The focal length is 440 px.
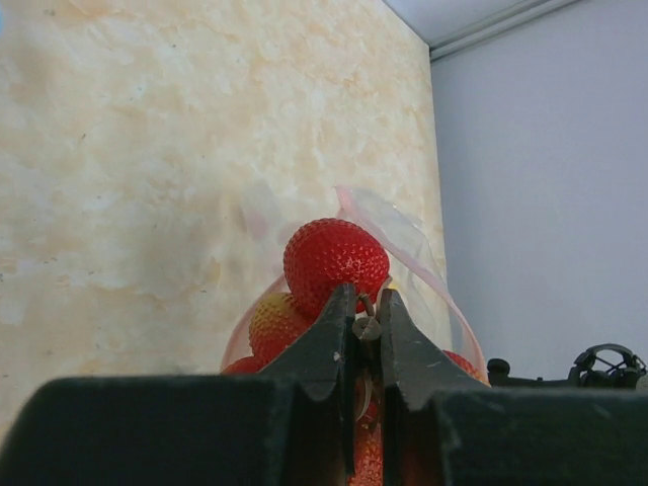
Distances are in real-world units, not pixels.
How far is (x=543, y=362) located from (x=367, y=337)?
24.70 inches

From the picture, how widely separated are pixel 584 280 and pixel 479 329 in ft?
0.592

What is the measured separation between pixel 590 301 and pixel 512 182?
8.65 inches

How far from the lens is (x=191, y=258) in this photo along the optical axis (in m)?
0.353

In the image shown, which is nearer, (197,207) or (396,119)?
(197,207)

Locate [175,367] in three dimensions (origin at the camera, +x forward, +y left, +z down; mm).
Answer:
(330, 107, 90)

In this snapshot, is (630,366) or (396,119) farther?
(396,119)

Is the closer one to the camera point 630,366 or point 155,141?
point 155,141

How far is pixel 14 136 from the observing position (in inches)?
10.89

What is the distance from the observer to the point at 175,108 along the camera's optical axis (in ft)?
1.182

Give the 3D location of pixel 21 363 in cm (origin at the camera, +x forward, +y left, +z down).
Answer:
(26.3, 17.0, 6.8)

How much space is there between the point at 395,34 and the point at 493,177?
0.278 metres

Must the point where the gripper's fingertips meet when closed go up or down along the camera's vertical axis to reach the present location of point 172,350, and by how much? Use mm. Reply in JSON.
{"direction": "down", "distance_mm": 59}

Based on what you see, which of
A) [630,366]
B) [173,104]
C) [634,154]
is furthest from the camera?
[634,154]

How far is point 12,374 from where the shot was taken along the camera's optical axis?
0.259 meters

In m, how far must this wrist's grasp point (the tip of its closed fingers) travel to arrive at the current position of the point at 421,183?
0.545

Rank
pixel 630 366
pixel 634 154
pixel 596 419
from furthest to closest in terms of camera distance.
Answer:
1. pixel 634 154
2. pixel 630 366
3. pixel 596 419

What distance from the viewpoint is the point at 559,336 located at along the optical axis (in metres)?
0.617

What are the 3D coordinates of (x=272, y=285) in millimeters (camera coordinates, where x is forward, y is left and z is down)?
(391, 44, 37)

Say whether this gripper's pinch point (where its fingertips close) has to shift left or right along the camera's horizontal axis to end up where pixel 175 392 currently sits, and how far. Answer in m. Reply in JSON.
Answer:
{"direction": "left", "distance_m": 0.026}

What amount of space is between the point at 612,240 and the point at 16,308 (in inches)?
26.26

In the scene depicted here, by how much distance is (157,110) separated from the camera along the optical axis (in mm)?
348

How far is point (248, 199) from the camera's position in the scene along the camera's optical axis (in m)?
0.403

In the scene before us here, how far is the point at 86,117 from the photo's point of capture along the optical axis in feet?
1.011

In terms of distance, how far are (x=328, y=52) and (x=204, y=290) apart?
0.334 metres

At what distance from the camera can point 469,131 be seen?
75.1 cm

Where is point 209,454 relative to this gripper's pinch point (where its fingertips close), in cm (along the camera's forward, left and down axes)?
(-11.2, 2.4, -0.2)
